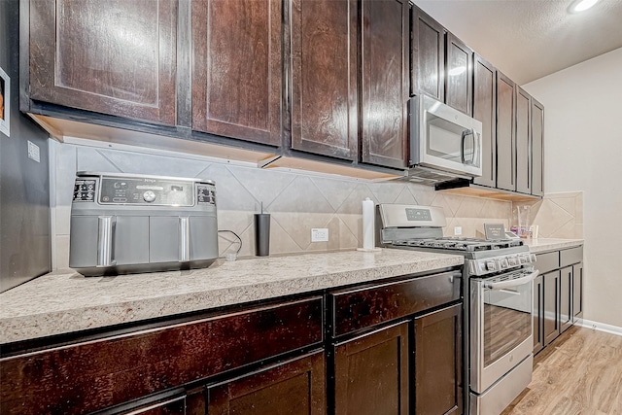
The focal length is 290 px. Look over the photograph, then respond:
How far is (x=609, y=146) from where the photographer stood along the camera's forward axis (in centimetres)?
279

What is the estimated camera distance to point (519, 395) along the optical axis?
71.5 inches

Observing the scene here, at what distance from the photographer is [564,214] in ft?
10.1

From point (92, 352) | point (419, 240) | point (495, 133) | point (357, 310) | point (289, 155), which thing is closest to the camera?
point (92, 352)

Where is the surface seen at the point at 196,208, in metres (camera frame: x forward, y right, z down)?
(1.00, -0.40, 0.00)

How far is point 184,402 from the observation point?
707 mm

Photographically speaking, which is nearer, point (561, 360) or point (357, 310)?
point (357, 310)

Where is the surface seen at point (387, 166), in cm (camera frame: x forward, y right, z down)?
(163, 43, -23)

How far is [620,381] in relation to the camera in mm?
1917

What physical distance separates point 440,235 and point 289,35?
175 cm

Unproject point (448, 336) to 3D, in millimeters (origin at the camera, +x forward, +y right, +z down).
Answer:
(1395, 671, 631)

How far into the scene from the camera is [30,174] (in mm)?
893

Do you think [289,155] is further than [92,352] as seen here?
Yes

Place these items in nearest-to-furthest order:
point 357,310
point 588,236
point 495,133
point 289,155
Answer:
point 357,310 < point 289,155 < point 495,133 < point 588,236

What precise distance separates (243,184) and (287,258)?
440 millimetres

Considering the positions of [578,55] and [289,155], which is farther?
[578,55]

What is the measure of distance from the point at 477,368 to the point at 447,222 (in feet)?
4.48

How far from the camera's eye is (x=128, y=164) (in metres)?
1.19

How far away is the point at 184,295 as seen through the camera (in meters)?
0.70

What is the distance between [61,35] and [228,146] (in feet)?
1.86

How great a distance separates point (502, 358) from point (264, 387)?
1.47m

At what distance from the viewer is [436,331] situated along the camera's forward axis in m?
1.33

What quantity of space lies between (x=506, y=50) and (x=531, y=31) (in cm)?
26
